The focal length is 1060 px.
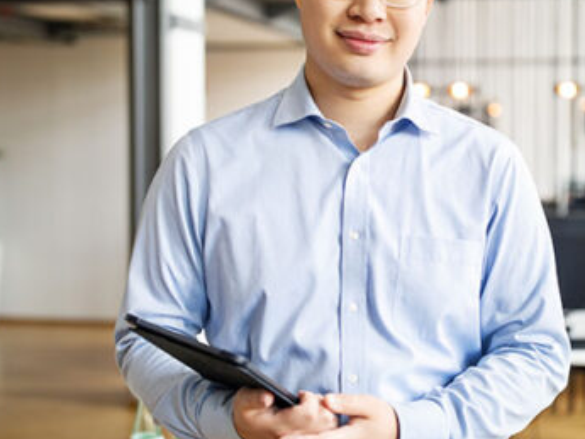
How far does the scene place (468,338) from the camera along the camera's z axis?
1517mm

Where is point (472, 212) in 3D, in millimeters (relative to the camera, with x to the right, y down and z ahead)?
(258, -10, 1515)

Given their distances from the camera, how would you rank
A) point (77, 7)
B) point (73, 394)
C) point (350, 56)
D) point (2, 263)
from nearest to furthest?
point (350, 56), point (73, 394), point (77, 7), point (2, 263)

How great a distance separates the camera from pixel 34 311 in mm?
10197

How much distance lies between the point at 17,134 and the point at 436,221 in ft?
29.7

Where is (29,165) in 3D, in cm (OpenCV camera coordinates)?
(-245, -51, 1013)

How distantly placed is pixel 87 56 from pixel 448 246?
878 centimetres

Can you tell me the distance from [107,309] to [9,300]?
1.04 m

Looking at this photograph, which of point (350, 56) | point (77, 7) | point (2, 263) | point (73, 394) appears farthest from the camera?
point (2, 263)

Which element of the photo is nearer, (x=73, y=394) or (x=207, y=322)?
(x=207, y=322)

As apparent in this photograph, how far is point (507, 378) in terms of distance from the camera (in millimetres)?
1438

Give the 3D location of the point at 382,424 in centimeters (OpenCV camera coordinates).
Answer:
(12, 27, 138)

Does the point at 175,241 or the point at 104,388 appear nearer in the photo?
the point at 175,241

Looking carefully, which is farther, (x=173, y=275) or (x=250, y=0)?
(x=250, y=0)

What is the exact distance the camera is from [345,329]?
4.92 feet

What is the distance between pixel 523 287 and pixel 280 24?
8100 millimetres

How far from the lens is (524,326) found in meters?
1.49

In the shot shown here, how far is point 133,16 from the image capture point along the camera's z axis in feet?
21.1

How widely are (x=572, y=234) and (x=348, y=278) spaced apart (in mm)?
2852

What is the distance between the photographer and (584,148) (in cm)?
995

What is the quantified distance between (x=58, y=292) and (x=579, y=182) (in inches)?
193

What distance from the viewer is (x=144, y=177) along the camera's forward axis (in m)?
6.43

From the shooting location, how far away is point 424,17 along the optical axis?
4.79 feet
